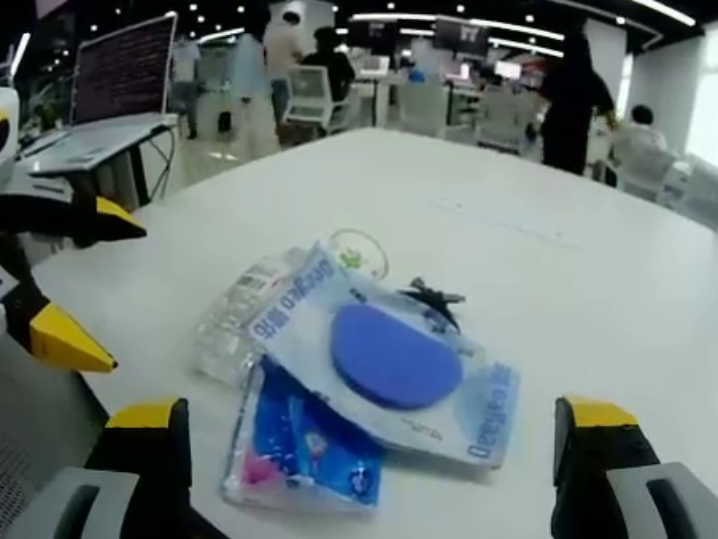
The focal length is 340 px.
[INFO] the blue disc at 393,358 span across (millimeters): 100
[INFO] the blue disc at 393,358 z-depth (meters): 0.24
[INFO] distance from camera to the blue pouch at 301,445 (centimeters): 18
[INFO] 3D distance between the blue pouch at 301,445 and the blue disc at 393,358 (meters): 0.10
